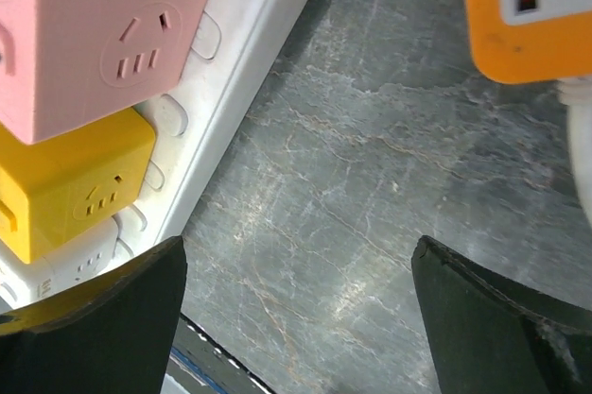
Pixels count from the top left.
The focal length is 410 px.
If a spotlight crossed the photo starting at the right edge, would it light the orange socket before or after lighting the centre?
before

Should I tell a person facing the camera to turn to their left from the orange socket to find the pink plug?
no

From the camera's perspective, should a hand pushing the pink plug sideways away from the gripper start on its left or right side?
right

